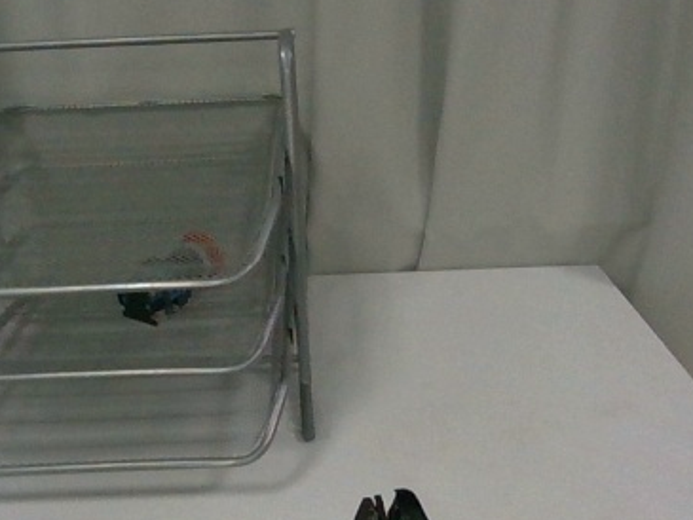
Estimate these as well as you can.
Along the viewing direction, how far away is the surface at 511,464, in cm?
Its depth is about 52.1 cm.
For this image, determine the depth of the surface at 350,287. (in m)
Looks like 0.748 m.
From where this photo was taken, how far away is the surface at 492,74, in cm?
Somewhere near 67.8 cm.
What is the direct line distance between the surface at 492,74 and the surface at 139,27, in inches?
Just about 11.9 in.
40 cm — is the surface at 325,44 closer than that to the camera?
no
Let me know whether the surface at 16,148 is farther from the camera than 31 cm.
yes
